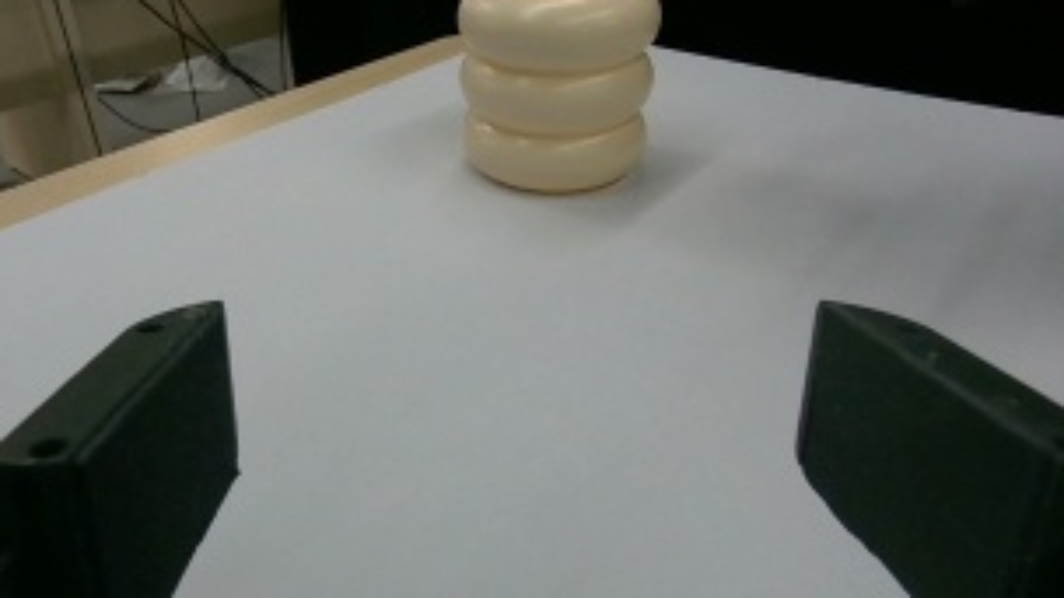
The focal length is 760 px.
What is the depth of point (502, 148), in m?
0.399
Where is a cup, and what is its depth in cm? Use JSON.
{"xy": [558, 36], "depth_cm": 35.6}
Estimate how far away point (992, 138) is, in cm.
47.0
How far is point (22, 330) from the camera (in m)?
0.310
